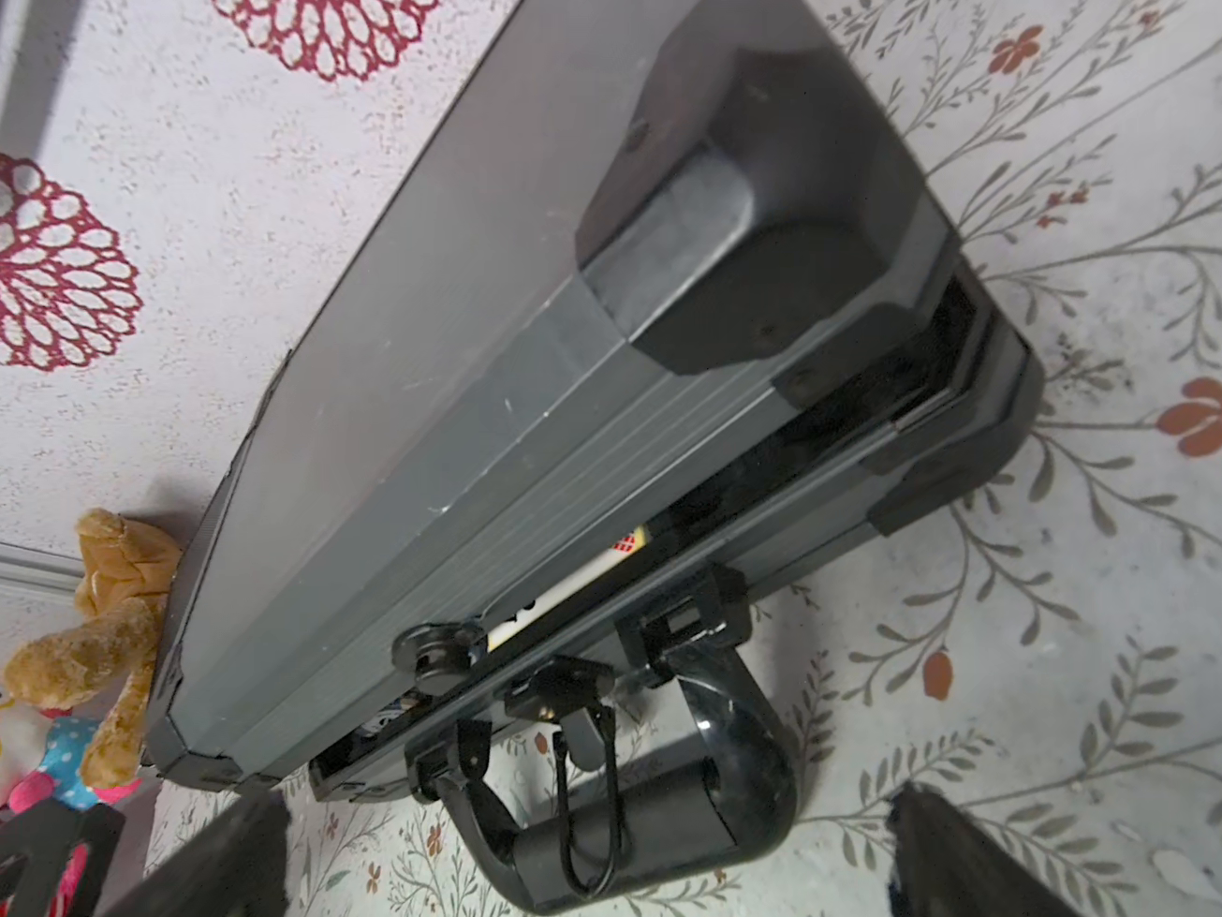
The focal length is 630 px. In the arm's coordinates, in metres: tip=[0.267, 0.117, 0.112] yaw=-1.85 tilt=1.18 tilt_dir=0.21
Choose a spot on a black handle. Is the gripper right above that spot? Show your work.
Black handle: pixel (633, 829)
Where the gripper would land: (909, 837)
Gap right in the image: about -0.071 m
Gap up in the image: about 0.001 m
Image right, in the arm's axes = (cos(yaw), sin(yaw)) = (cos(-1.85), sin(-1.85)) = (-0.276, -0.961)
Image up, in the arm's axes = (-sin(yaw), cos(yaw)) = (0.961, -0.276)
Move = gap right * image right + gap up * image up = -0.071 * (-0.276, -0.961) + 0.001 * (0.961, -0.276) = (0.021, 0.068) m
New position = tip + move = (0.267, 0.117) + (0.021, 0.068) = (0.288, 0.185) m
Distance to move = sqrt(0.021^2 + 0.068^2) = 0.071 m
Lined up (within 0.02 m)? 0.071 >= 0.02, so no
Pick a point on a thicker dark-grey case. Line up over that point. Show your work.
Thicker dark-grey case: pixel (478, 332)
Where the gripper would land: (909, 837)
Gap right in the image: about -0.016 m
Gap up in the image: about 0.087 m
Image right, in the arm's axes = (cos(yaw), sin(yaw)) = (cos(-1.85), sin(-1.85)) = (-0.276, -0.961)
Image up, in the arm's axes = (-sin(yaw), cos(yaw)) = (0.961, -0.276)
Move = gap right * image right + gap up * image up = -0.016 * (-0.276, -0.961) + 0.087 * (0.961, -0.276) = (0.088, -0.009) m
New position = tip + move = (0.267, 0.117) + (0.088, -0.009) = (0.355, 0.108) m
Distance to move = sqrt(0.088^2 + (-0.009)^2) = 0.088 m
Lined up before moving (within 0.02 m)? 0.088 >= 0.02, so no
